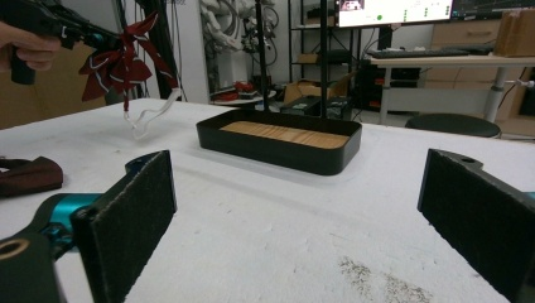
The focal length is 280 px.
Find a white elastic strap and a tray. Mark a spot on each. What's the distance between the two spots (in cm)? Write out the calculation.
White elastic strap: pixel (140, 128), depth ≈ 42.7 cm
Tray: pixel (302, 152), depth ≈ 28.1 cm
Offset in the image plane ≈ 23.6 cm
Depth offset = 42.7 − 28.1 = 14.6 cm
Distance = √(offset in the image plane² + depth offset²) = √(23.6² + 14.6²) = 27.8 cm
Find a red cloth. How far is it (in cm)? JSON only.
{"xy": [117, 71], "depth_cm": 38.0}
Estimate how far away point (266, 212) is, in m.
0.225
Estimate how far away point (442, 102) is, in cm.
164.4
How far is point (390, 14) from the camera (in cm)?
148.4
